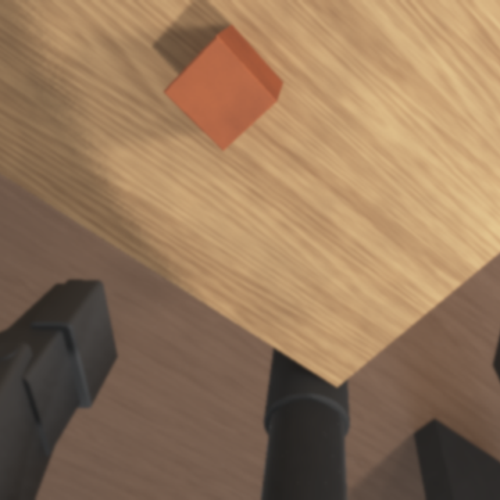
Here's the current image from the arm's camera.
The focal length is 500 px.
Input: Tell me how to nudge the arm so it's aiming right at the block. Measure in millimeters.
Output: Just 54 millimeters to the left and 17 millimeters up.
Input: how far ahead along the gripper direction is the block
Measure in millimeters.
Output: The block: 222 millimeters.
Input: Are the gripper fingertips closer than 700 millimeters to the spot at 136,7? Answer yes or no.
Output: yes
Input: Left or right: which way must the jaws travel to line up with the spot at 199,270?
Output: Going by the photo, left.
